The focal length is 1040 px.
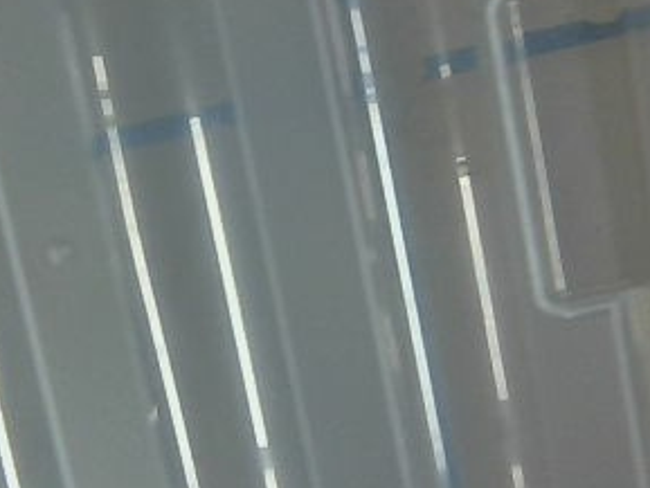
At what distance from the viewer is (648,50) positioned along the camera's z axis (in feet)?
1.514

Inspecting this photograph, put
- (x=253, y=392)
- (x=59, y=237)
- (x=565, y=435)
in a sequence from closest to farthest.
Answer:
(x=59, y=237) → (x=253, y=392) → (x=565, y=435)

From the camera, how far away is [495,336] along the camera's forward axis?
1.564ft

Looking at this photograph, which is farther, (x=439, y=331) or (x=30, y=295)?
(x=439, y=331)

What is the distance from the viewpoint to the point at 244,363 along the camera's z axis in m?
0.459

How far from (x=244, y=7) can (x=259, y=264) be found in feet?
0.361

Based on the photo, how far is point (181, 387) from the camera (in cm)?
45.6

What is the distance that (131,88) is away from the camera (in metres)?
0.426

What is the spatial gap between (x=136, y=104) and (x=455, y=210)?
14.6cm

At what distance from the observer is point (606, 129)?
18.33 inches

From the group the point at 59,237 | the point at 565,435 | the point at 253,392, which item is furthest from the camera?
the point at 565,435

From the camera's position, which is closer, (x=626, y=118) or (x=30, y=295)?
(x=30, y=295)

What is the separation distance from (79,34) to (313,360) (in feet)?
0.569

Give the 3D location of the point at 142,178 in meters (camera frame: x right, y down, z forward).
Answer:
(-0.077, -0.027, 0.435)

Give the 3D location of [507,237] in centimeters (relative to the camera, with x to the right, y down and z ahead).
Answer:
(8.0, -0.3, 46.8)

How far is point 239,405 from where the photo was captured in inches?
18.20

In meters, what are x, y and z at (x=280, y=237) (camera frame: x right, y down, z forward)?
(-0.020, -0.003, 0.450)

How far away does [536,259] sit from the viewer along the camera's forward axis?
47.2 centimetres

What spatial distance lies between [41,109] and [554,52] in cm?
22.1

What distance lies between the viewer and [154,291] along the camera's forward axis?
0.445m

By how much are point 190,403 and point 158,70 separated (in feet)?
0.476

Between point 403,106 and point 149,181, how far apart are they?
0.372ft

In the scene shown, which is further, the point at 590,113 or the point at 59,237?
the point at 590,113
